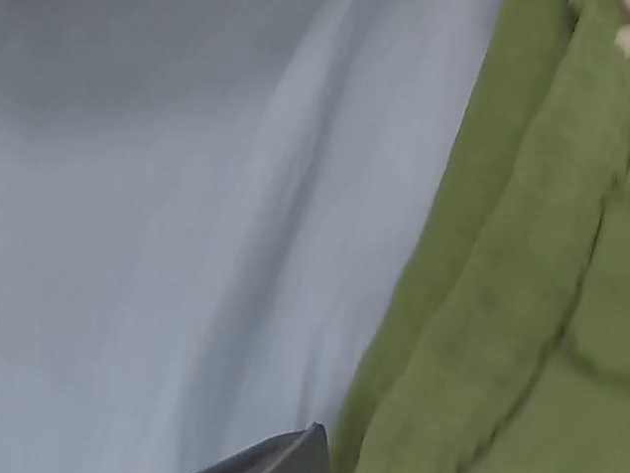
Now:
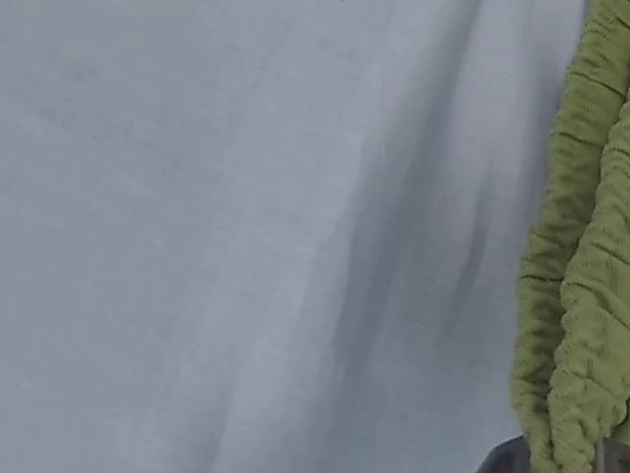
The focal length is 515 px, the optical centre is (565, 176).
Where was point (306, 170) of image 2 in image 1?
[159, 374]
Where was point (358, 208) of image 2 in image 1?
[202, 401]
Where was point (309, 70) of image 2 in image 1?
[155, 291]
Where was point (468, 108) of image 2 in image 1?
[295, 306]
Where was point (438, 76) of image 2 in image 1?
[265, 282]
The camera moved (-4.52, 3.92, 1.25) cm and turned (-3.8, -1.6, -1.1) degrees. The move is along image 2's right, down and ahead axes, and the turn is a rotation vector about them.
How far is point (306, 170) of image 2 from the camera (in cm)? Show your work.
Match in image 1: (159, 374)
Lens distortion: too large to triangulate
Depth ≈ 8.9 cm
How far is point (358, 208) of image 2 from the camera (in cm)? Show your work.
Match in image 1: (202, 401)
Lens distortion: too large to triangulate
Depth ≈ 9.4 cm
